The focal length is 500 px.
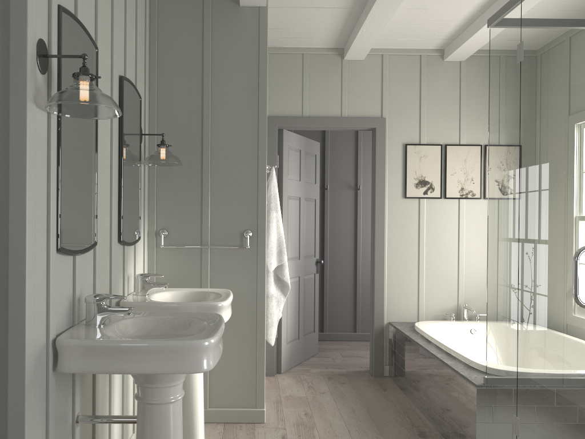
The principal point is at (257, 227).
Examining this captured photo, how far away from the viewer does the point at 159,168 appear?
3256 millimetres

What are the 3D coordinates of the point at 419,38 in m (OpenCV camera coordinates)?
(1.30, -1.51, 4.05)

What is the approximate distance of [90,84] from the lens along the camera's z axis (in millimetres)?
1570

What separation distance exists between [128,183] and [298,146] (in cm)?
227

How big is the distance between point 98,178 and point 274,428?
1.96m

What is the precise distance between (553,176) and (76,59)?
1.92 m

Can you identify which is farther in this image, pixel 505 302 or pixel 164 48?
pixel 164 48

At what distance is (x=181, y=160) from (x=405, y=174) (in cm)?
202

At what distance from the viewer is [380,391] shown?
392cm

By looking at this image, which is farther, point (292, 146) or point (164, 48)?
point (292, 146)

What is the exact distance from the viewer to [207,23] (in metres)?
3.24

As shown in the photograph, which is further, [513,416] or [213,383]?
[213,383]

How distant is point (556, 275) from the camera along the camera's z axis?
202 centimetres

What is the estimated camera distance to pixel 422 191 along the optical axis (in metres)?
4.28

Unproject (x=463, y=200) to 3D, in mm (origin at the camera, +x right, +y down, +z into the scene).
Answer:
(1755, -225, 4291)

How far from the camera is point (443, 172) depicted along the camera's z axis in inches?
169

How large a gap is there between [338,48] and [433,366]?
2.66 meters

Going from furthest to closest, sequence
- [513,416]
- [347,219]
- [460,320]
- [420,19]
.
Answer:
[347,219]
[460,320]
[420,19]
[513,416]

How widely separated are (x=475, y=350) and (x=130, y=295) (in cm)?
280

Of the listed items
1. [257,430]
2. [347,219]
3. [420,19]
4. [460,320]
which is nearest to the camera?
[257,430]

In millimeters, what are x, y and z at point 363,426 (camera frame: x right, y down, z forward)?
(674, 1270, 3219)

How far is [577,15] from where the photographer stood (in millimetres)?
1905

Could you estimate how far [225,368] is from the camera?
3.27 metres
